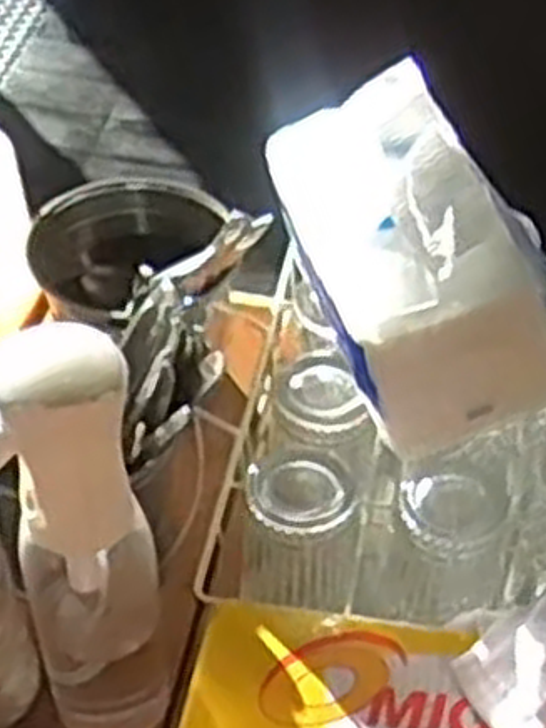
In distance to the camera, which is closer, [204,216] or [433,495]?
[433,495]

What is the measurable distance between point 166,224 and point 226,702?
0.383m

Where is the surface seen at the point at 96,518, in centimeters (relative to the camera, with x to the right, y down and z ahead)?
(-8.3, 7.3, 57.6)

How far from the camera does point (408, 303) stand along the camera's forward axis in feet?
1.952

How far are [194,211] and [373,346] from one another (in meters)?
0.306

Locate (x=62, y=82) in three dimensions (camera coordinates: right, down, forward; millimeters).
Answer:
(-235, -316, 1454)

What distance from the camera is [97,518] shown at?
57.7cm

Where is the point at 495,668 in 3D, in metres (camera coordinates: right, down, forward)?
(0.112, 0.154, 0.589)

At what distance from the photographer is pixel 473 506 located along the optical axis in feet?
2.145

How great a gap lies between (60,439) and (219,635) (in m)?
0.160

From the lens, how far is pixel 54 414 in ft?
1.691

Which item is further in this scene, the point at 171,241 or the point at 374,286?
the point at 171,241

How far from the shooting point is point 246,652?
61.5 centimetres

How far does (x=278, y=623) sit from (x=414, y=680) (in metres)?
0.081

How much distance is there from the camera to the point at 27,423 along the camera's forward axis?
516mm

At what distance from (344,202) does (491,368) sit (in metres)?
0.124

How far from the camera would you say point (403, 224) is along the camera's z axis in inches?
24.13

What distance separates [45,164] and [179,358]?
69.4 cm

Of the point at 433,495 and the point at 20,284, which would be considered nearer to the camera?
the point at 433,495

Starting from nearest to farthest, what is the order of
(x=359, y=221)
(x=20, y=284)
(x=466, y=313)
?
(x=466, y=313), (x=359, y=221), (x=20, y=284)

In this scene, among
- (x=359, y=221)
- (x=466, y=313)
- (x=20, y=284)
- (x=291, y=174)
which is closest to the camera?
(x=466, y=313)

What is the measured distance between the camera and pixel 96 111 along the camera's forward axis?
4.650ft

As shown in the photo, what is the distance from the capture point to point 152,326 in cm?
72.3
